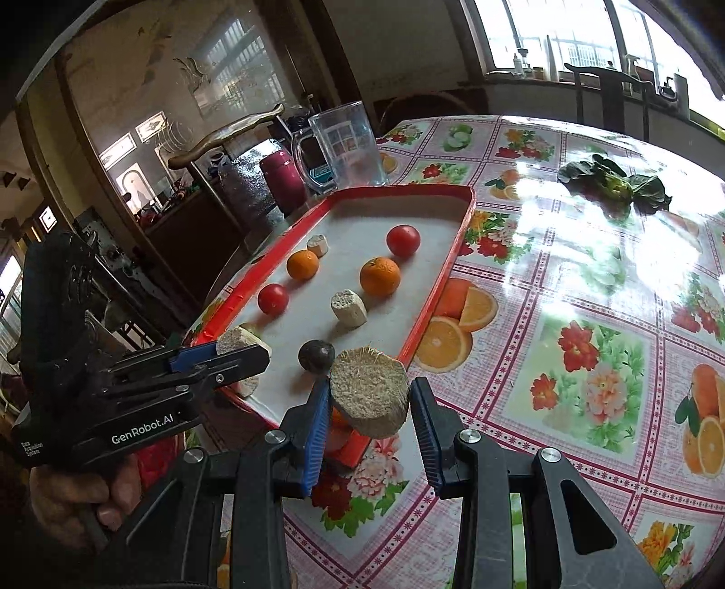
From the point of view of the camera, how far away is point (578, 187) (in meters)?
0.264

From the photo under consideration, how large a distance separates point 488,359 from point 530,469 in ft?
0.378

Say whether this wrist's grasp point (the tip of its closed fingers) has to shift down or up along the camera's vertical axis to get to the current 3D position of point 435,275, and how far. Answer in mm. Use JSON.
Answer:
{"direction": "up", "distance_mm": 69}

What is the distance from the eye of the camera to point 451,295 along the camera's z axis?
8.76 inches

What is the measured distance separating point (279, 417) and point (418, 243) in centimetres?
19.6

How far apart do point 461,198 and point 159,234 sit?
3.838 feet

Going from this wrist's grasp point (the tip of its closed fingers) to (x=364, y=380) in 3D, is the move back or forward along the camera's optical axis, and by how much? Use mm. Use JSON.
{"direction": "back", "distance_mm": 20}

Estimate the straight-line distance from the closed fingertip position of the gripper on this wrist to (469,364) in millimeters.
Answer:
81

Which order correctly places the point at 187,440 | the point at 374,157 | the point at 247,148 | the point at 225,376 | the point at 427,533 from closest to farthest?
the point at 427,533 < the point at 225,376 < the point at 187,440 < the point at 374,157 < the point at 247,148

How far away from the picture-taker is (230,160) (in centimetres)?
66.4

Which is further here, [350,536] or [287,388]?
[287,388]

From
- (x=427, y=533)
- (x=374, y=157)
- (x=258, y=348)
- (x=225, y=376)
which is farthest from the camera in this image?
(x=374, y=157)

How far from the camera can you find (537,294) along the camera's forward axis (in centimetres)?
19.4

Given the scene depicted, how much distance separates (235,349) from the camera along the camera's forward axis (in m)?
0.154

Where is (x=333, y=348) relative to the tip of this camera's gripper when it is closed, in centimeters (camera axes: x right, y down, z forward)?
(-2.8, -0.9, 7.5)

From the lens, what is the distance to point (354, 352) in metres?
0.117

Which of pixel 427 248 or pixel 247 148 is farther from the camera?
pixel 247 148

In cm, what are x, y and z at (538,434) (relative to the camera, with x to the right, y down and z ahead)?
(9.8, 7.2, 13.0)

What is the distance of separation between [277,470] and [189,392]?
0.068m

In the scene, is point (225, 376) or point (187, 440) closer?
point (225, 376)

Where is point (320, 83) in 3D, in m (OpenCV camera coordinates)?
(-0.287, -1.325, 1.194)

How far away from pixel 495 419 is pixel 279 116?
3.383ft

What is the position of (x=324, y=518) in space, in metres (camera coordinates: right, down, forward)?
(-0.028, 0.125, 0.132)

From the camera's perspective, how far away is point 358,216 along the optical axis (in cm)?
35.8

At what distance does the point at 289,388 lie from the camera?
0.675ft

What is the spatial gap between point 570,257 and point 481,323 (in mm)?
120

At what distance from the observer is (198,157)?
57.7cm
